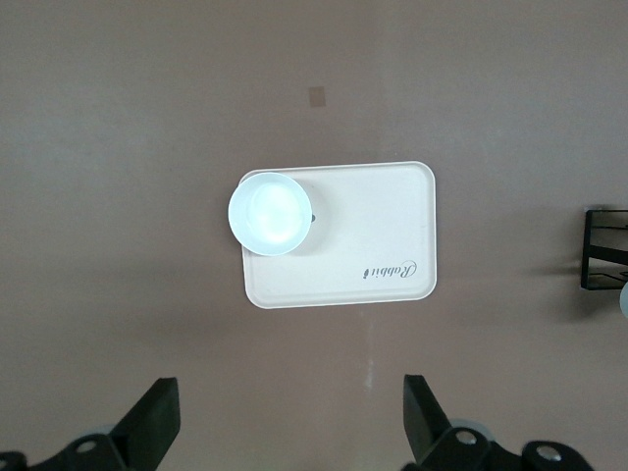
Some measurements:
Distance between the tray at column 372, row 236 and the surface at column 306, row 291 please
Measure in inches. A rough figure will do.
5 inches
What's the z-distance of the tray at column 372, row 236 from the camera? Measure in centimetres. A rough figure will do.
60 centimetres
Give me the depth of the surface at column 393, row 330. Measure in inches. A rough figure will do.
25 inches
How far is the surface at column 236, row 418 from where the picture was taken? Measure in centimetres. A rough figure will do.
64 centimetres
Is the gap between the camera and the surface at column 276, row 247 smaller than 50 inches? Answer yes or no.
Yes
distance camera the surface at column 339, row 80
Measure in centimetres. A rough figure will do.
57 centimetres
